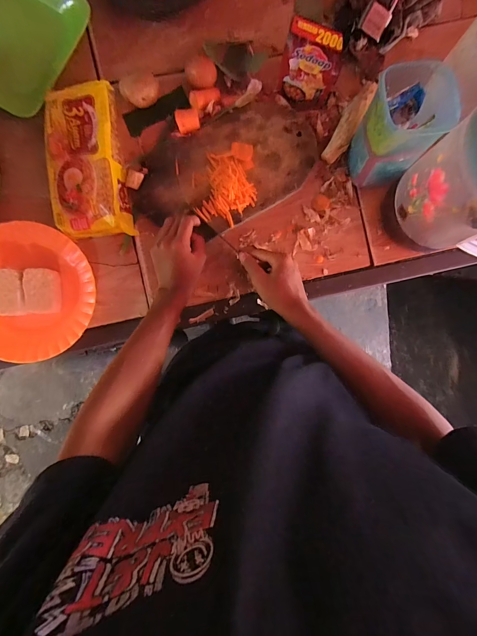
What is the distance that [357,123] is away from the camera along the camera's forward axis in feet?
1.661

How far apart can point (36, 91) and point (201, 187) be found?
30.1cm

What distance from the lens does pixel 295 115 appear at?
533 mm

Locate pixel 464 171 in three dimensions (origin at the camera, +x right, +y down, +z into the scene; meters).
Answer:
(0.252, -0.163, 0.344)

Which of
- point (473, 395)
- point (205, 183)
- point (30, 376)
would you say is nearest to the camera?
point (205, 183)

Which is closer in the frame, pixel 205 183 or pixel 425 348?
pixel 205 183

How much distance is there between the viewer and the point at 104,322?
0.517 meters

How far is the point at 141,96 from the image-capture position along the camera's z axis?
19.46 inches

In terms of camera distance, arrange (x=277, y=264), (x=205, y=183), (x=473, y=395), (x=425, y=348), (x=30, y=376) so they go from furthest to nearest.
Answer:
(x=30, y=376)
(x=425, y=348)
(x=473, y=395)
(x=205, y=183)
(x=277, y=264)

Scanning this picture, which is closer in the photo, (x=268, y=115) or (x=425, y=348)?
(x=268, y=115)

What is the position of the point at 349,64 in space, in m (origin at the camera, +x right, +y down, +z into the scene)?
(0.195, -0.448, 0.545)

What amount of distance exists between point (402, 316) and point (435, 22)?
2.639 ft

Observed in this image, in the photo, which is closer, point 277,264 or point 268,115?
point 277,264

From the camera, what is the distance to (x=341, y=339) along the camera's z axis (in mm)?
406

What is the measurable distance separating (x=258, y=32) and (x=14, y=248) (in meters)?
0.555

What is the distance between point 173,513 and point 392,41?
0.759m

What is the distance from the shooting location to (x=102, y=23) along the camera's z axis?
52.7 centimetres

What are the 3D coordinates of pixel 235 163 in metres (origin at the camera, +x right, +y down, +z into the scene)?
(-0.004, -0.262, 0.522)

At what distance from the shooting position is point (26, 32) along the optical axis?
49.5 centimetres

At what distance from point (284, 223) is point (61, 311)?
0.405m

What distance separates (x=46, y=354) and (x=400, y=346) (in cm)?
112.3

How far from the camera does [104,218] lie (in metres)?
0.487

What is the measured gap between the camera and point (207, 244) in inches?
20.17
